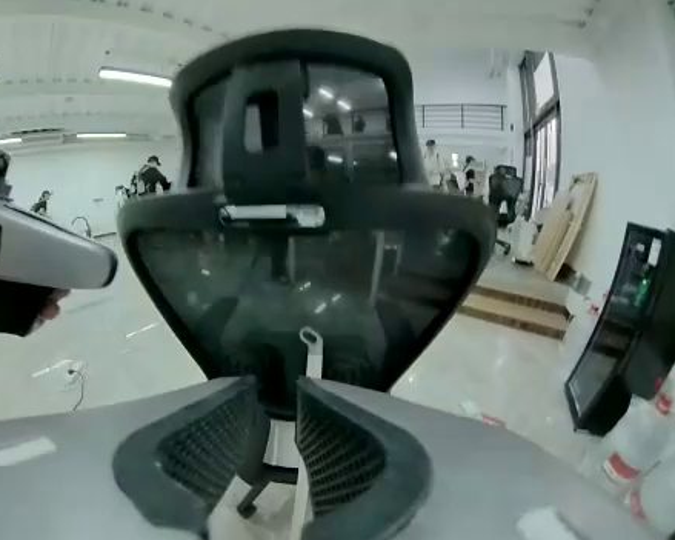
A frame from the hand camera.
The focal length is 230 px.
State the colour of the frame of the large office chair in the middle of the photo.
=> The chair's frame is black.
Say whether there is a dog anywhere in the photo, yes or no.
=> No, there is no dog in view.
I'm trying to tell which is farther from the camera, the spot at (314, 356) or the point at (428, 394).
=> The point at (428, 394).
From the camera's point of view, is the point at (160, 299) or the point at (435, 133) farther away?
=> The point at (435, 133).
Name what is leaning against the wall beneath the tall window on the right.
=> Flat wooden boards or panels.
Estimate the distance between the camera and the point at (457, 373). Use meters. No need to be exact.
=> 1.5 m.
